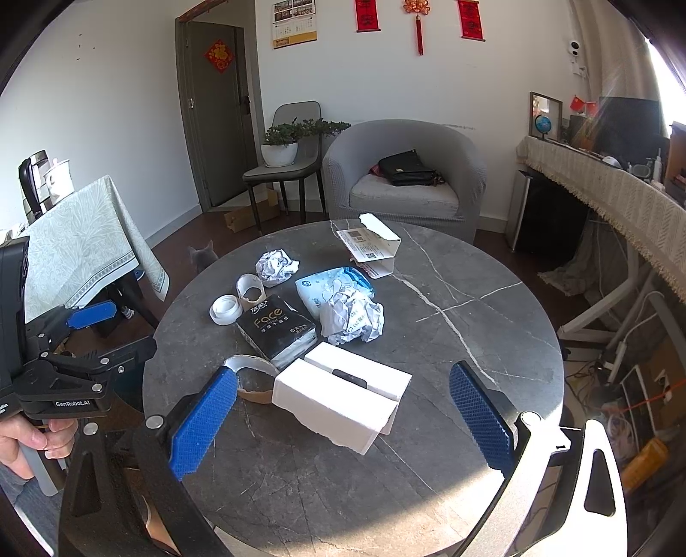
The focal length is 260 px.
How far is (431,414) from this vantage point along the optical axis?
18.3cm

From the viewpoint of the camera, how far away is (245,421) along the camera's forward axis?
18.5cm

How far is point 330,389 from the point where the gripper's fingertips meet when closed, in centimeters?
3.8

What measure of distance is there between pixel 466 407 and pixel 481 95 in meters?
1.716

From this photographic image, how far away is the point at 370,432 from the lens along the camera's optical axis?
0.433 feet

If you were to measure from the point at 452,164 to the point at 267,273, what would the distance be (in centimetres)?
114.0

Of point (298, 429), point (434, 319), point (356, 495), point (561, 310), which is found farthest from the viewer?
point (561, 310)

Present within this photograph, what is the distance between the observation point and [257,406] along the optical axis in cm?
19.7

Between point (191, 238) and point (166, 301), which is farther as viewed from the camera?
point (191, 238)

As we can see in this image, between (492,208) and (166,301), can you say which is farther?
(492,208)

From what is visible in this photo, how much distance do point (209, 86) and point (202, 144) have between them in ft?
2.030

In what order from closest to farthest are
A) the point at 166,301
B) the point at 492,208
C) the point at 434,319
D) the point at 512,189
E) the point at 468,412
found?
the point at 468,412 < the point at 434,319 < the point at 166,301 < the point at 512,189 < the point at 492,208

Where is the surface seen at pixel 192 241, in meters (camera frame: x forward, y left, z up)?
(1.727, 1.121, 0.358)

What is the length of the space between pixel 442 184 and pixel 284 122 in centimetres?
108.3

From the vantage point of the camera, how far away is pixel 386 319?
0.272 meters

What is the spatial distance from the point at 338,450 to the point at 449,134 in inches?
56.94

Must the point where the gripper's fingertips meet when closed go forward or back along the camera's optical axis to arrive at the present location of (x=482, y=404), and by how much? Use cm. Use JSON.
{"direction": "back", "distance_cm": 5.1}

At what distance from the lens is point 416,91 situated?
1191 mm

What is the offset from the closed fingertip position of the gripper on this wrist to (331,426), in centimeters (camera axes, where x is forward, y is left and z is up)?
(1.7, 0.8, -4.8)

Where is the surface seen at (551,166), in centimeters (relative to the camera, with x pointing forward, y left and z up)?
(85.4, -99.7, 58.0)

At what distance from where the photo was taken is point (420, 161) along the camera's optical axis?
129.2cm

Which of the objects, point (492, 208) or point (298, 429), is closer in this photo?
point (298, 429)

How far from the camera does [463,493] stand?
0.416ft

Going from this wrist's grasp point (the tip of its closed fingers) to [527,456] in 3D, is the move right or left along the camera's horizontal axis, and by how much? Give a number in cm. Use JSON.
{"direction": "right", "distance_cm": 5.1}

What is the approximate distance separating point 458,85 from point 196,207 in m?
2.353

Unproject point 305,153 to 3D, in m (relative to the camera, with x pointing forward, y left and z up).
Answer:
(1.495, 0.229, 0.854)

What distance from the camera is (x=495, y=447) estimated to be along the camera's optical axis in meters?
0.064
